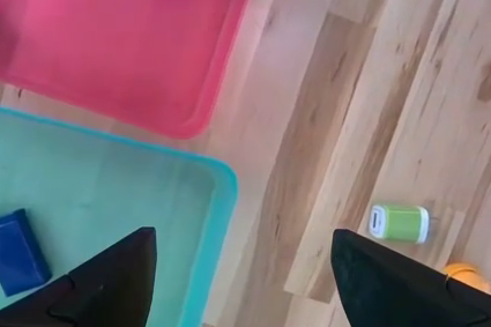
<question>After spinning the image a half circle, would the green charger lie right or left of centre?</question>
<answer>left</answer>
<question>Suppose a bug flipped the camera feed horizontally. Would the dark blue block located at x=13, y=251 then show up to the right or left of the green charger?</question>
<answer>right</answer>
<question>If the dark blue block located at x=13, y=251 were pushed sideways toward the image's middle, would it go left or right?</question>
<answer>right</answer>
